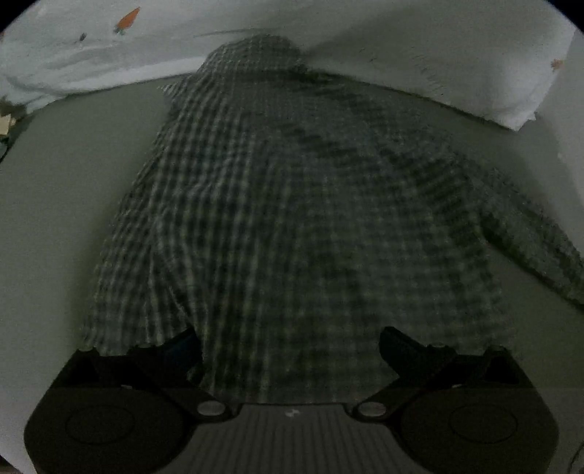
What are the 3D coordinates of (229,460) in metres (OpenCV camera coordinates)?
(-0.012, 0.037, 0.042)

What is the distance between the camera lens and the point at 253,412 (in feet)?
0.191

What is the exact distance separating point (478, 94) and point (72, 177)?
2.274ft

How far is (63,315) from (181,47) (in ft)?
1.473

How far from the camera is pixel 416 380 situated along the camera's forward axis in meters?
0.072

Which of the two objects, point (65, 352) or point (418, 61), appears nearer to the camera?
point (65, 352)

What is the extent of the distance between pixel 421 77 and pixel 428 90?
0.106 ft

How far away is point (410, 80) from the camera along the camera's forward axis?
1.275ft

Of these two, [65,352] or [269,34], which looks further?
[269,34]

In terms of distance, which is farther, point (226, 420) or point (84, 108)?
point (84, 108)

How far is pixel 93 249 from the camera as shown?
22.5 cm

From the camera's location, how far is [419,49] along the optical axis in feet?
1.088

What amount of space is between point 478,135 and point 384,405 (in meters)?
0.523

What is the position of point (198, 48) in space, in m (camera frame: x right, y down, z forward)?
(-0.165, -0.368, 0.351)

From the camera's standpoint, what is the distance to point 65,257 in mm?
220

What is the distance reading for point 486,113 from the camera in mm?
402

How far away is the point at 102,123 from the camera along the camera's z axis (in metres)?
0.334
